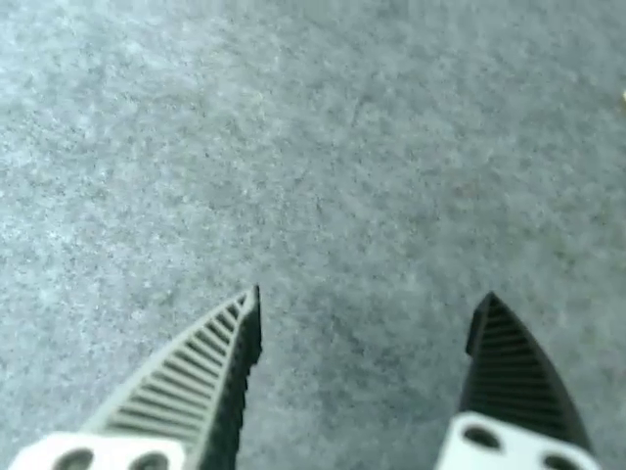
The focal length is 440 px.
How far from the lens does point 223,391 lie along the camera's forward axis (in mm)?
89

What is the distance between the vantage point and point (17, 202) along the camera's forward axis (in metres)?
0.17

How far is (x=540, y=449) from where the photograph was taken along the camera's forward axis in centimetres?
7.2

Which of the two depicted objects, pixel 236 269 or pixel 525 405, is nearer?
pixel 525 405

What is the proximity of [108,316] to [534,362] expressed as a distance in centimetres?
13.8

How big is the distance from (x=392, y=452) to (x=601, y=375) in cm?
8.9

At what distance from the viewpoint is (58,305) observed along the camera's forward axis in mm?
161

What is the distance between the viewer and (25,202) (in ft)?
0.54

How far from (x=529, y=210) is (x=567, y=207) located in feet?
0.06

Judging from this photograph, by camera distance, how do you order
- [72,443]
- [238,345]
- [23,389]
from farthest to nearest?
[23,389], [238,345], [72,443]

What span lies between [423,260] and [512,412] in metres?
0.10

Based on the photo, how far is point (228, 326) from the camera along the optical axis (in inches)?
4.34

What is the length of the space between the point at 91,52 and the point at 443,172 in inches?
5.89

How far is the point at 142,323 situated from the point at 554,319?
159 millimetres

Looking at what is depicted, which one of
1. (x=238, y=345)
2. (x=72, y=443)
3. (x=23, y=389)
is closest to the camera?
(x=72, y=443)

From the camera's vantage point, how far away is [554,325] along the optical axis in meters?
0.18

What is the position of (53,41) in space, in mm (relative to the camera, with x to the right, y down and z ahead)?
(-100, -77, 177)

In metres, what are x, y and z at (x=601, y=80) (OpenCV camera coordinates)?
(0.132, -0.068, 0.198)

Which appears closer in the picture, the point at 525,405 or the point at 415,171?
the point at 525,405

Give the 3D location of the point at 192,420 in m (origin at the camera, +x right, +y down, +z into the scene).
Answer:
(-0.021, 0.034, 0.082)

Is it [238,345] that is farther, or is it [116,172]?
[116,172]

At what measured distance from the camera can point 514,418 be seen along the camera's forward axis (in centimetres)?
8.0

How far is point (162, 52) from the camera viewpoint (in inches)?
7.10
